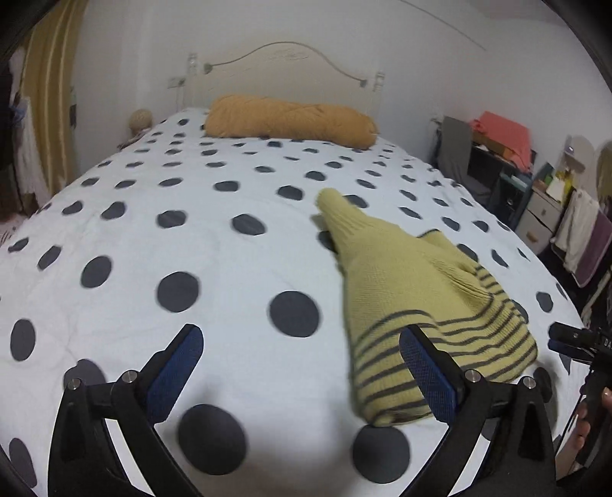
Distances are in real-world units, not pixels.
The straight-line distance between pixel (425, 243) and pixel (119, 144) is 77.6 inches.
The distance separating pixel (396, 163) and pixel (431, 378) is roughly 41.1 inches.
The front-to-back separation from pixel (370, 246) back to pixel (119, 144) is 36.7 inches.
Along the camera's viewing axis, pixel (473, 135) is 52.6 inches out.
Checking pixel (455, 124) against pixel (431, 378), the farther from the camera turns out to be pixel (455, 124).
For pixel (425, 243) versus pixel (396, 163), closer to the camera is pixel (425, 243).
